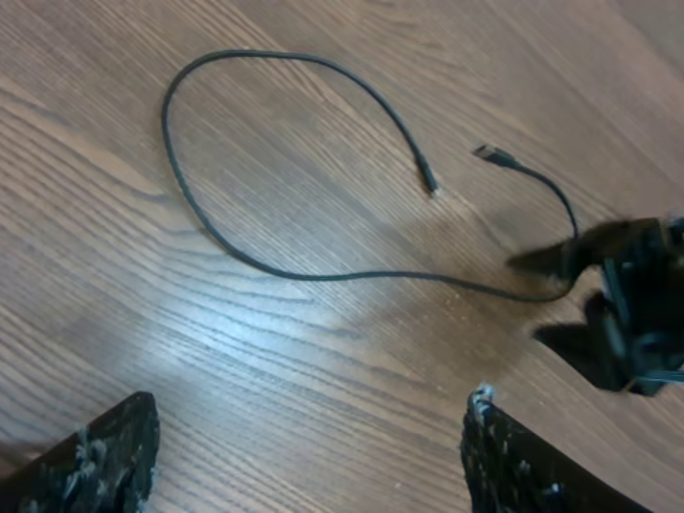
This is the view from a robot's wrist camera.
Q1. How much farther off is point column 659, row 150 than point column 185, row 402, in cm? A rough figure will do.
A1. around 26 centimetres

Q2. What's the camera depth reading for point column 661, row 479, in cm? A rough figure will do.
A2. around 47 centimetres

Q3. Give me the depth of point column 160, row 33. (in cm) A rough figure will do.
A3. around 34 centimetres

Q4. What's the z-distance of point column 640, row 234 from the camera, in cm? A rough figure will do.
A4. around 29 centimetres

Q5. Report the depth value at point column 70, row 183. (in cm) A rough figure will do.
A5. around 30 centimetres

Q6. Estimate the distance from the camera to point column 663, row 319. (in cm) A rough figure will do.
A6. around 27 centimetres

Q7. Give me the direct distance from point column 640, row 234 to point column 70, row 183. (in cm) A rough figure will do.
A7. around 37 centimetres

